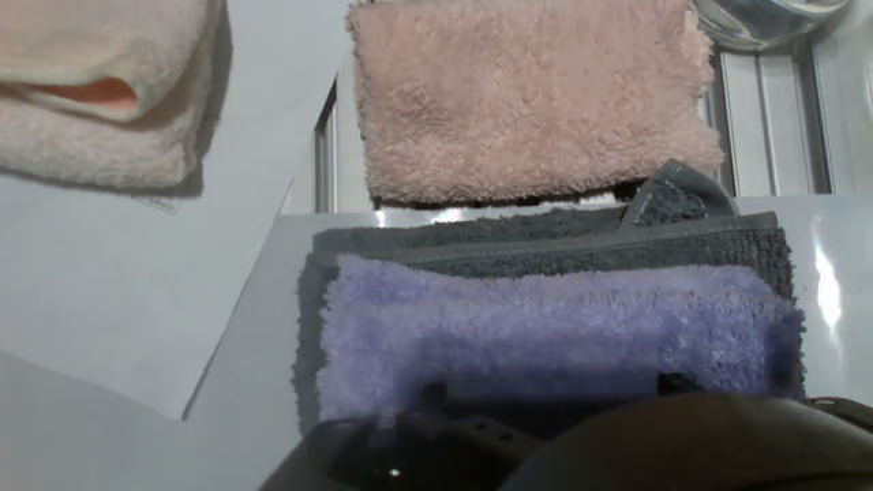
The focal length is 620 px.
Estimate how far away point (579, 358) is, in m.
0.188
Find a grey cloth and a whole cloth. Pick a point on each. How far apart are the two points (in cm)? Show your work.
Grey cloth: pixel (565, 240), depth ≈ 23.5 cm
Whole cloth: pixel (574, 336), depth ≈ 18.8 cm
Difference in the image plane ≈ 3.0 cm
Depth difference = 23.5 - 18.8 = 4.7 cm
Straight-line distance = √(difference in the image plane² + depth difference²) = √(3.0² + 4.7²) = 5.6 cm
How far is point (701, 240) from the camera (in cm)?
23.1
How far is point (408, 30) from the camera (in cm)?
24.4
